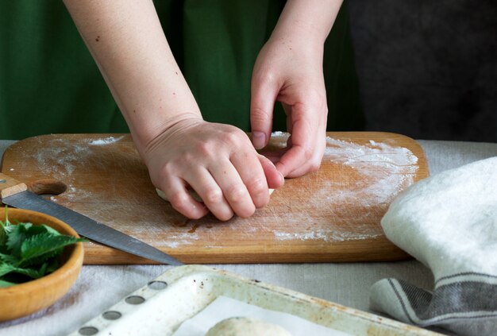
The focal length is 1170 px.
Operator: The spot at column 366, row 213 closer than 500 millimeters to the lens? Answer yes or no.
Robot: no
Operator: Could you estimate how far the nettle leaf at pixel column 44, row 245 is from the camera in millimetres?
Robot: 850 millimeters
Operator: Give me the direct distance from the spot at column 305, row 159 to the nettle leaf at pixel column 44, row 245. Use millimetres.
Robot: 321 millimeters
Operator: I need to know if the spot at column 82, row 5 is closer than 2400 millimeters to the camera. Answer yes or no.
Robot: yes
